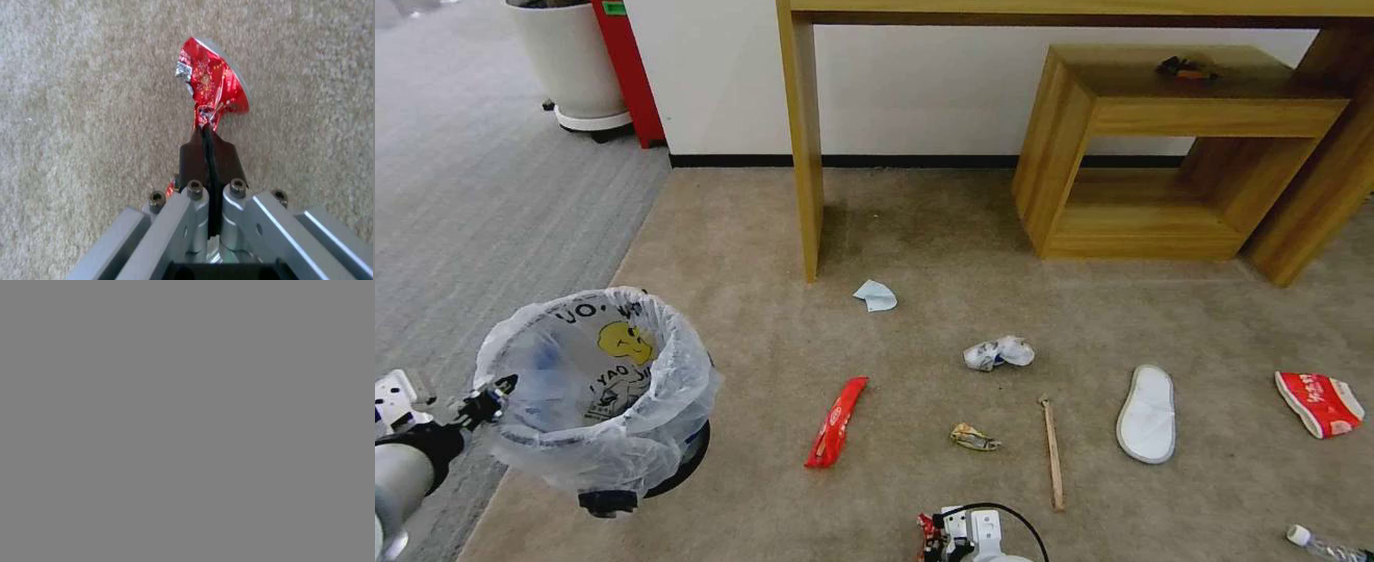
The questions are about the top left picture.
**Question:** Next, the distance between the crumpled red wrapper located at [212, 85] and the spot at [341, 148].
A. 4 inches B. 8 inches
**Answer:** A. 4 inches

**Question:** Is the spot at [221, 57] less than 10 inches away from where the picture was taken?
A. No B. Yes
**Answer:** B. Yes

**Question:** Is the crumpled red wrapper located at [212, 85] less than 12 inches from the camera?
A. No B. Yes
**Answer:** B. Yes

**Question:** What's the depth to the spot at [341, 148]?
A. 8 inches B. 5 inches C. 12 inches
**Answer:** B. 5 inches

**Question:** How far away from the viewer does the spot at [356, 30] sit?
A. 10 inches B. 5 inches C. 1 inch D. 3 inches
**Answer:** B. 5 inches

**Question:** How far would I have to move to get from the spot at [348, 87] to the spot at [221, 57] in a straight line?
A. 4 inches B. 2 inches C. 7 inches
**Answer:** A. 4 inches

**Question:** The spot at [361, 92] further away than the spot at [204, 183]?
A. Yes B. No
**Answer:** A. Yes

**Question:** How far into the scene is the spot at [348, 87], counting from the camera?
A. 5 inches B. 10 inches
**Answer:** A. 5 inches

